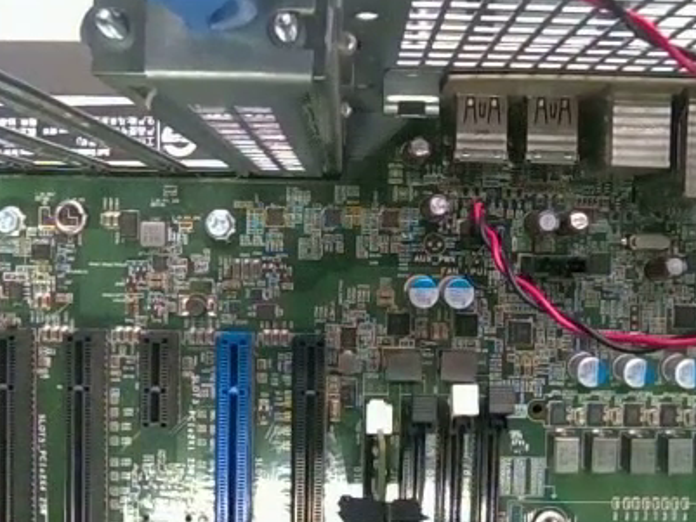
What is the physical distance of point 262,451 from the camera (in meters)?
0.190

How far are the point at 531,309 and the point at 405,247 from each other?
39mm

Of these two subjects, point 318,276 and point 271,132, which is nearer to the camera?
point 271,132

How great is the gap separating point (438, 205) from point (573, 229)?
0.118 ft

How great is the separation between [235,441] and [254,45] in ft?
0.422

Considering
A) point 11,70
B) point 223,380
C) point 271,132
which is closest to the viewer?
point 11,70

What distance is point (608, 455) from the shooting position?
18.3 centimetres

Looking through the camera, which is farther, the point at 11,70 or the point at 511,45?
the point at 511,45

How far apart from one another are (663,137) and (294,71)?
114 mm

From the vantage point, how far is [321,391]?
0.183m

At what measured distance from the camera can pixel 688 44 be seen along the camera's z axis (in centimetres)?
13.0

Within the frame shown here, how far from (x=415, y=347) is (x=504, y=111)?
67 mm

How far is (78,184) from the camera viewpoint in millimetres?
189

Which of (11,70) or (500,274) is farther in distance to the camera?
(500,274)

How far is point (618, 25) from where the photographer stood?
12.1cm

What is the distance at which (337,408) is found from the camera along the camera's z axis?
0.189 m

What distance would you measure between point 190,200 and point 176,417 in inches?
2.35

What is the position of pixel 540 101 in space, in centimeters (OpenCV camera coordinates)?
(4.8, -4.0, 17.1)

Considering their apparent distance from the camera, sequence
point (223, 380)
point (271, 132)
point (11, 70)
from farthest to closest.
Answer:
point (223, 380) > point (271, 132) > point (11, 70)

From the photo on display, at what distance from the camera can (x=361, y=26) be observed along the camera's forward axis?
12.2 cm

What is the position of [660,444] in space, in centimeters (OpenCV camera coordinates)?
(8.6, 5.1, 18.7)

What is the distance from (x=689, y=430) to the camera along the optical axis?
0.619 ft

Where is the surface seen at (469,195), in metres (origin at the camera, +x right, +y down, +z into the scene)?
(0.033, -0.018, 0.189)
